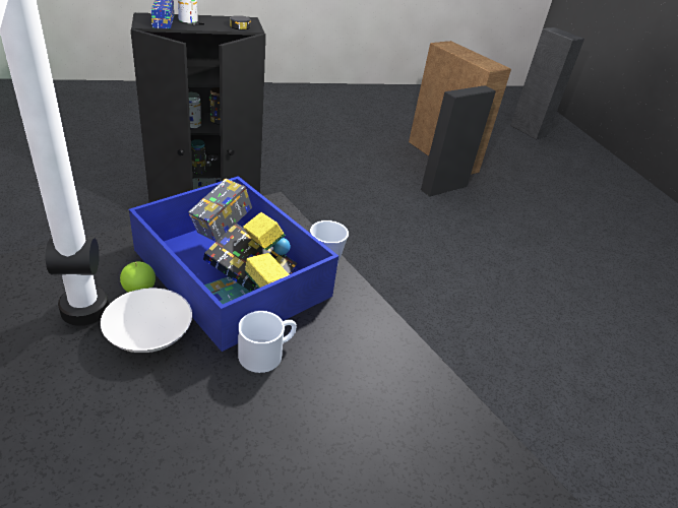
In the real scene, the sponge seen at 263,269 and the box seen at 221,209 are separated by eighteen centimetres, point to point.
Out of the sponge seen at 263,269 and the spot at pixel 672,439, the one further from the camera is the spot at pixel 672,439.
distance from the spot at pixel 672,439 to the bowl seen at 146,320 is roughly one hundred eighty-four centimetres
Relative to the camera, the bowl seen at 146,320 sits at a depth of one hundred fourteen centimetres.
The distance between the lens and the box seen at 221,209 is one hundred twenty-three centimetres.
